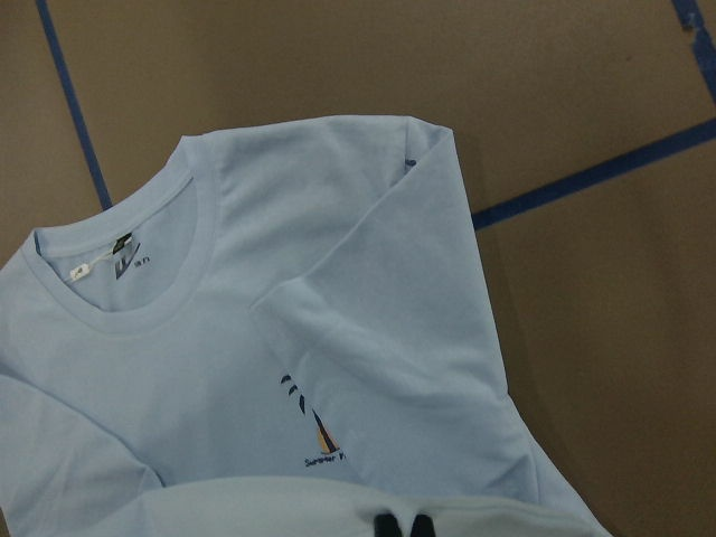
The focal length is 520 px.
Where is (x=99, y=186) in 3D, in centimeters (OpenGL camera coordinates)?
(-20.2, 6.3, -40.1)

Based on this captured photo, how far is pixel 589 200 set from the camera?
0.289 metres

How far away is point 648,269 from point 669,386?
0.212ft

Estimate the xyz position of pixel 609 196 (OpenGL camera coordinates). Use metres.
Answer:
(0.138, 0.039, -0.285)

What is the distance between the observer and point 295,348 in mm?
345

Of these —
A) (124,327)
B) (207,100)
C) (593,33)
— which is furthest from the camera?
(124,327)

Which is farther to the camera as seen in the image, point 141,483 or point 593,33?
point 141,483

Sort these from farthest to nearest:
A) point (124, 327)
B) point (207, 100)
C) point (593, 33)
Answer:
point (124, 327) > point (207, 100) > point (593, 33)

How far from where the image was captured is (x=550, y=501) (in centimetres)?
29.8

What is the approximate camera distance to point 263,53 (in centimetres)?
35.0

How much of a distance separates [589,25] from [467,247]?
140 mm

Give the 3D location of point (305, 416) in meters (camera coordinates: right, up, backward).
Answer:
(-0.036, -0.101, -0.348)

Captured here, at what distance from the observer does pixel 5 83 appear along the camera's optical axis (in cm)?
42.9

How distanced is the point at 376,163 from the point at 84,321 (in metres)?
0.264

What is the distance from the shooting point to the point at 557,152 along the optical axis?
0.962 feet

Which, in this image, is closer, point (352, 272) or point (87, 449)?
point (352, 272)

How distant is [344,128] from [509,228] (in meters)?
0.121

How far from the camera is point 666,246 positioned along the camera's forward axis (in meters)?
0.278

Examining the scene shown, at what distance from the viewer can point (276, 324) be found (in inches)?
13.76

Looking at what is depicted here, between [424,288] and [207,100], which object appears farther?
[207,100]

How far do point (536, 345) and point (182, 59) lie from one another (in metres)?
0.309

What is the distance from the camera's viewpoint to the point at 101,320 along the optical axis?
0.401 m

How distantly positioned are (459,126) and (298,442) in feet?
0.757
